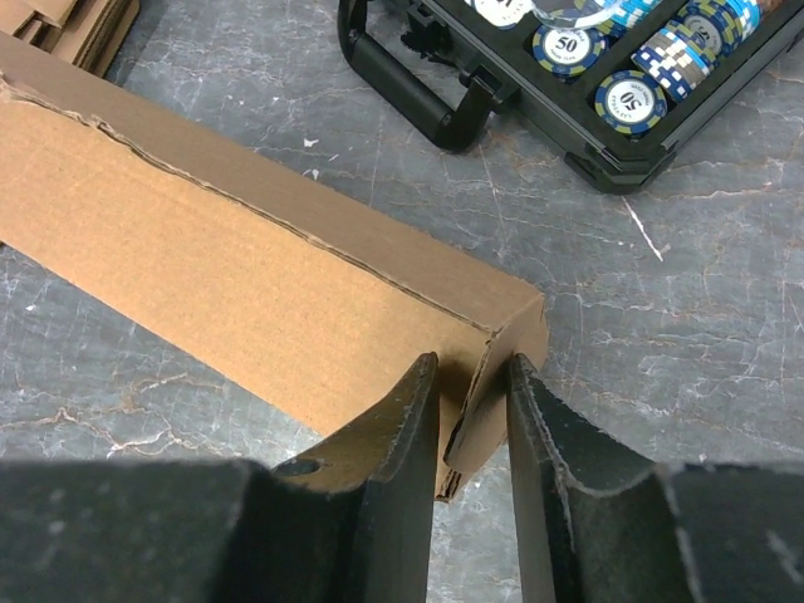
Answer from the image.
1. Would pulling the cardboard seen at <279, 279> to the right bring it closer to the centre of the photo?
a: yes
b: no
a
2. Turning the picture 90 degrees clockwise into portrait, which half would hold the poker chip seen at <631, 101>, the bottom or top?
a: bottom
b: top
a
